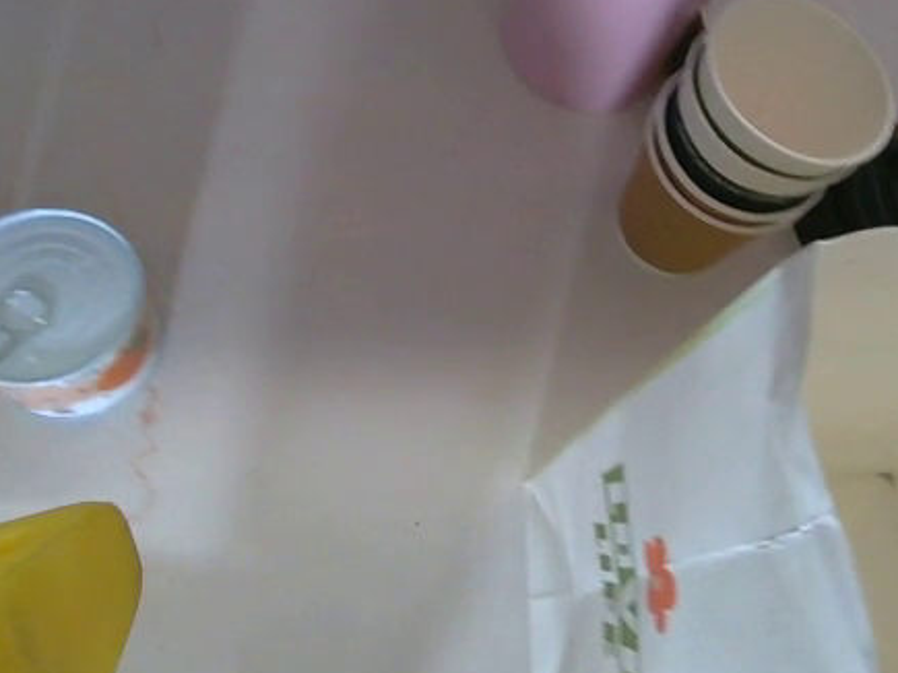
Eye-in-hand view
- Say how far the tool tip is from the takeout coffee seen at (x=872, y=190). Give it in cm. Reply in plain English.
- The takeout coffee seen at (x=872, y=190) lies roughly 42.4 centimeters from the fingertips.
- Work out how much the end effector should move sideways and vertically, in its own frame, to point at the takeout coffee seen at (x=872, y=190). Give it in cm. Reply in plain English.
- The sideways and vertical offset from the gripper's axis to the takeout coffee seen at (x=872, y=190) is 19.3 centimeters to the right and 10.3 centimeters down.
